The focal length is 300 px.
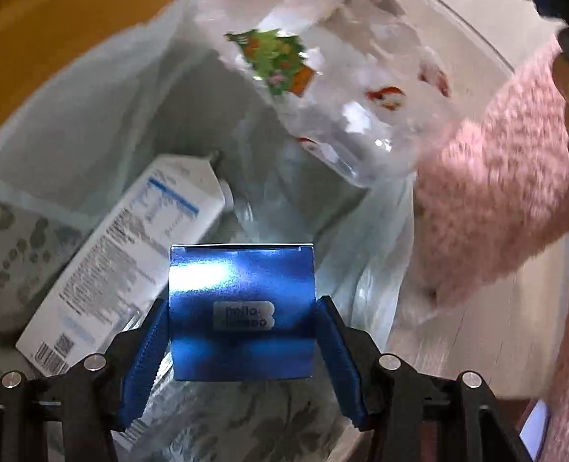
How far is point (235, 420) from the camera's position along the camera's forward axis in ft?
0.554

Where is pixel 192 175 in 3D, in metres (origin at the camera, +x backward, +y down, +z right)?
(-0.219, -0.043, -0.070)

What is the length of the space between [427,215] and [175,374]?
221 millimetres

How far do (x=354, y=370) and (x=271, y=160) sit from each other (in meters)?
0.155

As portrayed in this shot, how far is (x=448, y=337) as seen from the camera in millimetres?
373

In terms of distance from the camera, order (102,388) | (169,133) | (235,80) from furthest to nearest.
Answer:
(169,133) → (235,80) → (102,388)

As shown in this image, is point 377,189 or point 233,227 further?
point 233,227

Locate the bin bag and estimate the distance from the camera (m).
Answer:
(13,174), 0.093 m

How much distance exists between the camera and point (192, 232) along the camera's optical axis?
206mm

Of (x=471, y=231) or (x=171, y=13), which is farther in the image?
(x=471, y=231)

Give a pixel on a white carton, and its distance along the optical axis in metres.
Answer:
(127, 261), 0.186 metres

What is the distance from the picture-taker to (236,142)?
0.671 ft

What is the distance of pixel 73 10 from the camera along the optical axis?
7.6 cm

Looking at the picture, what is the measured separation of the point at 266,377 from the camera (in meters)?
0.116

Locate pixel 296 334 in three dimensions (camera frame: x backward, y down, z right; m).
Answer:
(-0.118, 0.042, 0.006)

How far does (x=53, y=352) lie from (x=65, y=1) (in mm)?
211

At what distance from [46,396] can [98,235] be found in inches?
6.05

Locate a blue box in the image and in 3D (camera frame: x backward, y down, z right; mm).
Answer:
(242, 316), at (-117, 34, -16)

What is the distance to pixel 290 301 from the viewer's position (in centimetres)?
12.0

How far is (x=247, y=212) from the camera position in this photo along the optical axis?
0.226 m
